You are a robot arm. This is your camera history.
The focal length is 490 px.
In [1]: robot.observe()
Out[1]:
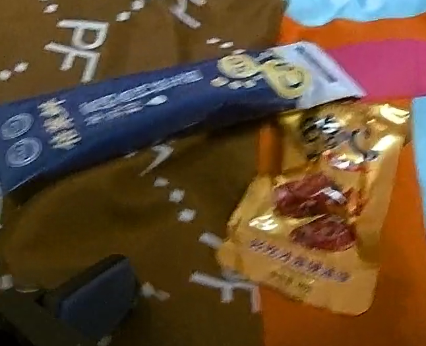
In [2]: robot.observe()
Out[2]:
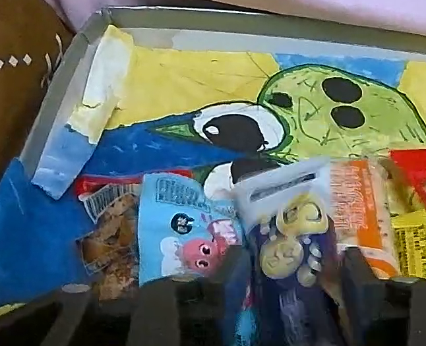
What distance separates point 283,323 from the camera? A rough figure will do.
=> 0.16 meters
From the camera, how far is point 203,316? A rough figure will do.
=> 0.11 meters
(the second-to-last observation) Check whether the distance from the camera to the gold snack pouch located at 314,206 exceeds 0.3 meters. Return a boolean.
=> false
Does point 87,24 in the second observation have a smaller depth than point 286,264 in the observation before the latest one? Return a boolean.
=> false
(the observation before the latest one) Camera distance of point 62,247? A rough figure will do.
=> 0.16 meters
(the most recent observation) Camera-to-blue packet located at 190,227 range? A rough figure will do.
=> 0.19 meters
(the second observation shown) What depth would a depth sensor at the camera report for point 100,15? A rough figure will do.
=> 0.29 meters
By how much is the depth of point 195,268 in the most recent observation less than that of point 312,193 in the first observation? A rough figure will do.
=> 0.03 meters
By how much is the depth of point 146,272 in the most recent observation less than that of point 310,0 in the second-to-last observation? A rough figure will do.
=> 0.12 meters
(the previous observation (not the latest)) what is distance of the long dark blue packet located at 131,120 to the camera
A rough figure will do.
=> 0.18 meters
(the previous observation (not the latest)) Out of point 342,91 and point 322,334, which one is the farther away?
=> point 342,91
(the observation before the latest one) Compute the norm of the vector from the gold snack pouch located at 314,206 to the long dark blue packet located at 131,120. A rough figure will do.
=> 0.08 meters
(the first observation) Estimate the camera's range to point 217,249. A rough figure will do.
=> 0.19 meters
